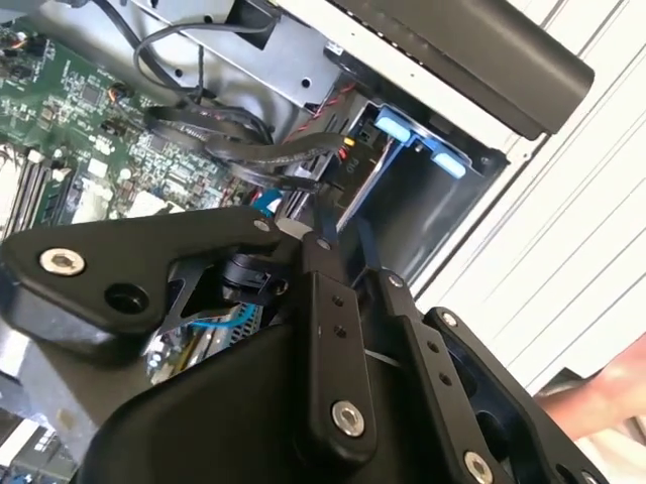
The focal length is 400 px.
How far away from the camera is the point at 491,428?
0.10 m

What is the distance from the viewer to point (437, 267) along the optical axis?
0.654 feet

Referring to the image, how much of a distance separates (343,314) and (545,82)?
13.7cm

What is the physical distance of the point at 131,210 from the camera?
1.107 feet

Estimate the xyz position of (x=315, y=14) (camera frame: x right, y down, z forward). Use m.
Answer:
(-0.002, -0.086, 0.151)

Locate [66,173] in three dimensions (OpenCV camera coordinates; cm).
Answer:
(-20.4, -5.3, 31.6)

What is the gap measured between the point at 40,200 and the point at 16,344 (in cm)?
30.7

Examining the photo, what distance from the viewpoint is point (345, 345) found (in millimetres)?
82

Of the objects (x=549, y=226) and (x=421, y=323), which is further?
(x=549, y=226)

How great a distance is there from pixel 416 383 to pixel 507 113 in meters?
0.13

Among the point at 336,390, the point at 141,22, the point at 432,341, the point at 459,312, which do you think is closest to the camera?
the point at 336,390

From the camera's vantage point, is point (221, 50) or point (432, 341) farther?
point (221, 50)

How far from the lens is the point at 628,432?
665 mm

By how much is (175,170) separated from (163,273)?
27.2 centimetres

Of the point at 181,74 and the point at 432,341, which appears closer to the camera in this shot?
the point at 432,341

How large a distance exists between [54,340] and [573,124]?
383mm

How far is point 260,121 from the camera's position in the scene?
316 mm

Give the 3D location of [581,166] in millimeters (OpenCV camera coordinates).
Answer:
(225, -64, 343)

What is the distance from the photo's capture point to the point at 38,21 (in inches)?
11.54

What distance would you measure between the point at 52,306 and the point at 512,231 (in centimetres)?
37.8

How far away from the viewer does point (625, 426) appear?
2.199 ft

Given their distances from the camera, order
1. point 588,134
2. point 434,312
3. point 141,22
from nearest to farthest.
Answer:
1. point 434,312
2. point 141,22
3. point 588,134

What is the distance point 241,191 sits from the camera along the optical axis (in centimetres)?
33.4
